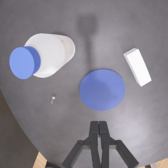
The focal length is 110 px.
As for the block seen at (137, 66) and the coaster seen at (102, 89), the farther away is the coaster.
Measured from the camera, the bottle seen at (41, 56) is 10.3 centimeters away.
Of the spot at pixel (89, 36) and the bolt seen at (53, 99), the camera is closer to the spot at pixel (89, 36).
